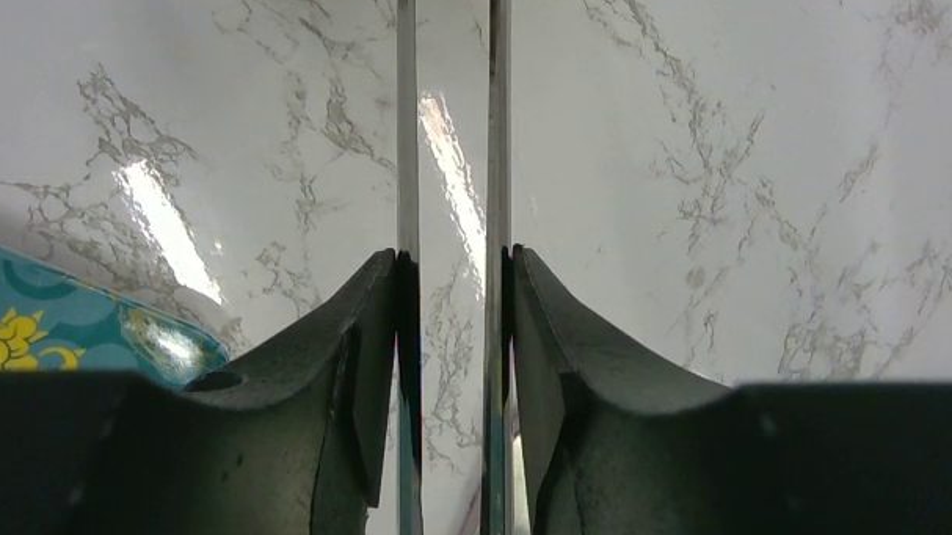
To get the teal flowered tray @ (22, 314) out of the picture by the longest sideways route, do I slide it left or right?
right
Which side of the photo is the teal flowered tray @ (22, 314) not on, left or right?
right
